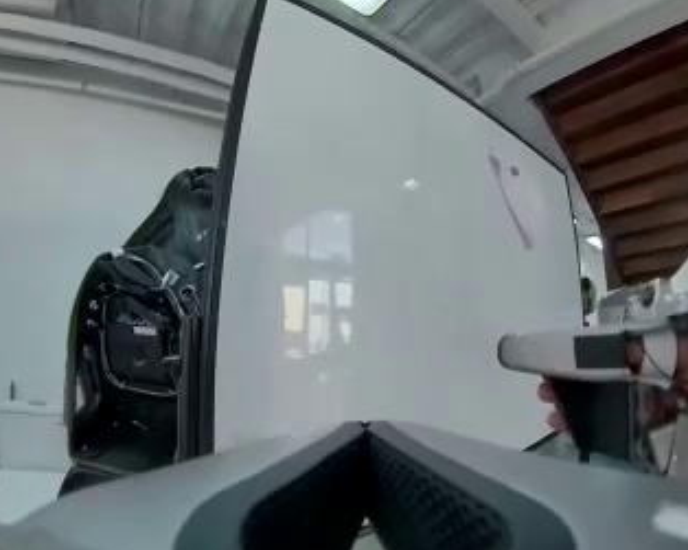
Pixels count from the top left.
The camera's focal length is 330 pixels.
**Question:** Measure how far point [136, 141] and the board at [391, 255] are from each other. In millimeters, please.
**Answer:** 2004 mm.

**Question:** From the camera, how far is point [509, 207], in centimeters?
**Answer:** 77.6 cm.

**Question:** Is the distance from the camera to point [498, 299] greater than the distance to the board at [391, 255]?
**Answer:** Yes.

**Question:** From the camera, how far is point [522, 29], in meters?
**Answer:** 1.352 m.

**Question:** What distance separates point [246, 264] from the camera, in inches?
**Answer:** 15.7 in.

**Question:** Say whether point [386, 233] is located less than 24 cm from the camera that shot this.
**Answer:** No.

